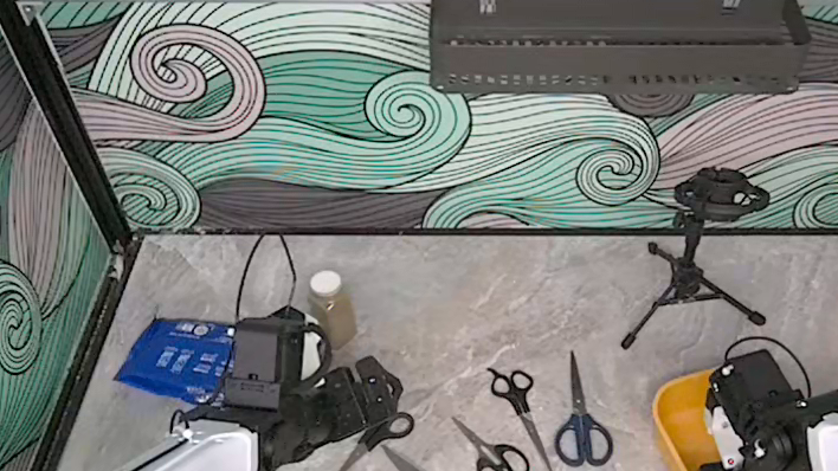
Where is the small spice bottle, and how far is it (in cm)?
(334, 309), 104.8 cm
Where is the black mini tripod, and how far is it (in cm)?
(715, 194), 88.7 cm
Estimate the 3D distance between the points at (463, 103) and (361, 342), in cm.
33.9
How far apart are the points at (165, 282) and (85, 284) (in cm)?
11.6
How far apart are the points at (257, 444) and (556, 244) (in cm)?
65.2
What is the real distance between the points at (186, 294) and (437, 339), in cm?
35.4
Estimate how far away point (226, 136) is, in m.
1.151
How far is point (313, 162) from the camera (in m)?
1.210
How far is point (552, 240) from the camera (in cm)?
123.5
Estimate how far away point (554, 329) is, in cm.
113.2
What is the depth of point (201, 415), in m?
0.695
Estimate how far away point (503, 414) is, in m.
1.051
